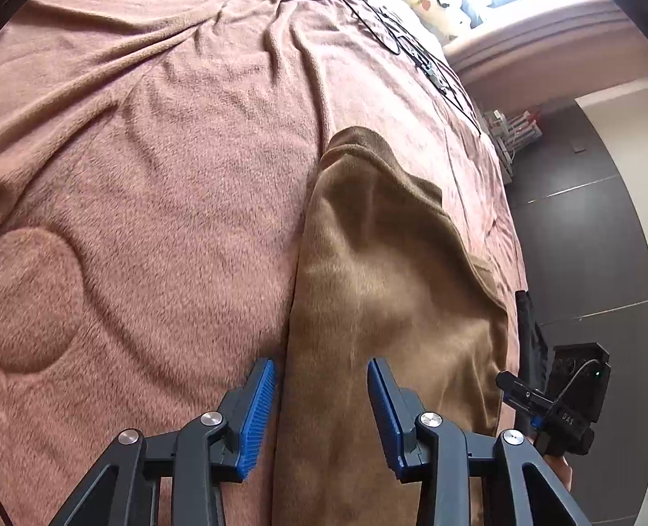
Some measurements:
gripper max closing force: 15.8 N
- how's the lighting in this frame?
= bright, brightest near the top
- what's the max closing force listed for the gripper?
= 15.8 N
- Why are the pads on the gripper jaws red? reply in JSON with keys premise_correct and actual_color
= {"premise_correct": false, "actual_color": "blue"}
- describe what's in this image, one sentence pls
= A two-jaw gripper with blue pads is held over a folded brown piece of fabric lying on a fuzzy pink blanket, with cables at the top and a dark tiled floor on the right.
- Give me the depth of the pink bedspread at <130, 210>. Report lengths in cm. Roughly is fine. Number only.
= 9
